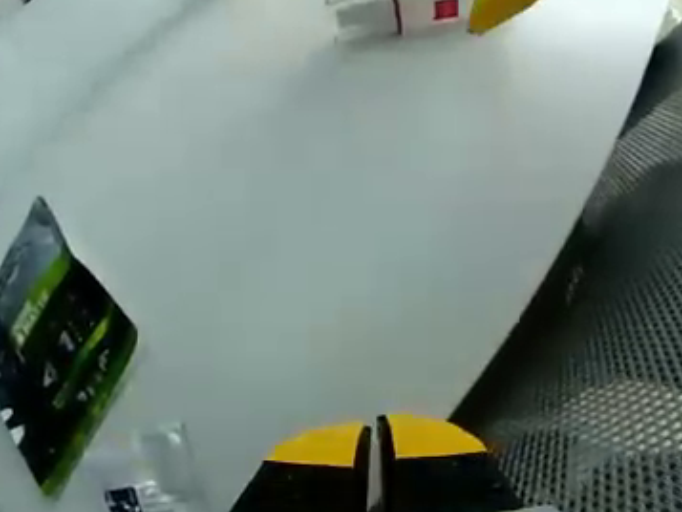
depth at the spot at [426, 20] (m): 0.21
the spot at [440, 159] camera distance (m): 0.17
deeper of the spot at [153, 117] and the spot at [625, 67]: spot at [153, 117]
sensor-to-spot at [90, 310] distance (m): 0.18
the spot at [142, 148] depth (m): 0.22
